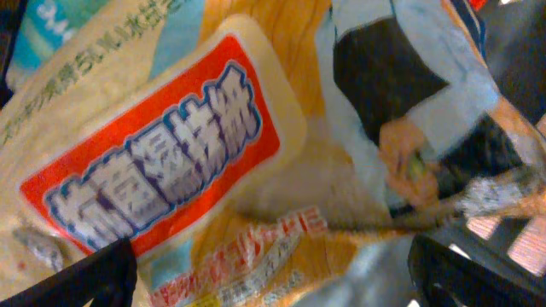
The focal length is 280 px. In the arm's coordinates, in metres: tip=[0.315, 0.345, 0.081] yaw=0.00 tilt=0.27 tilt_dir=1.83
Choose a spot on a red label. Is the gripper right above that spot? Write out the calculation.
Red label: at (162, 162)
Spot straight below the gripper: (271, 252)
Gap right in the image ≈ -0.033 m
Gap up in the image ≈ 0.033 m
Image right, in the arm's axes = (cos(yaw), sin(yaw)) = (cos(0.00), sin(0.00)) = (1.000, 0.000)
Image up, in the arm's axes = (-sin(yaw), cos(yaw)) = (0.000, 1.000)
Move = gap right * image right + gap up * image up = -0.033 * (1.000, 0.000) + 0.033 * (0.000, 1.000) = (-0.033, 0.033) m
Target = tip + move = (0.315, 0.345) + (-0.033, 0.033) = (0.282, 0.378) m
Length of the move = sqrt((-0.033)^2 + 0.033^2) = 0.047 m
Lined up (within 0.02 m)? 0.047 >= 0.02, so no
